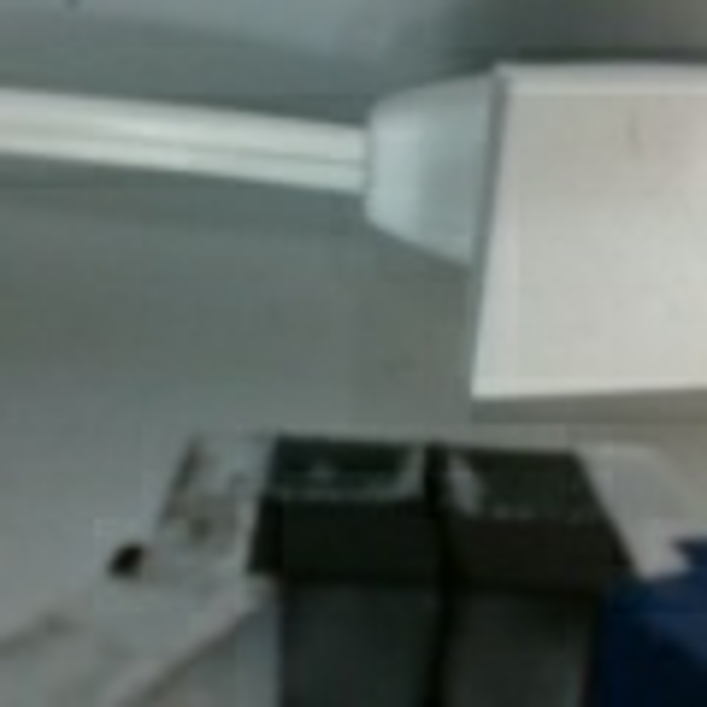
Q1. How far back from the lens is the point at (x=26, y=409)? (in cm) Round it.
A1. Close to 12cm.

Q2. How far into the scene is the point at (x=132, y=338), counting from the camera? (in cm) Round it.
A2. Approximately 12cm.

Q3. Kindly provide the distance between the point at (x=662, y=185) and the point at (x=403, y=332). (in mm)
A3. 44mm

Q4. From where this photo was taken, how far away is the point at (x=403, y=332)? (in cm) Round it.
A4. Maybe 12cm.

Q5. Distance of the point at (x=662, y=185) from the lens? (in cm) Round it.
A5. Somewhere near 8cm.

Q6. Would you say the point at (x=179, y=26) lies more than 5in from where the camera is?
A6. No

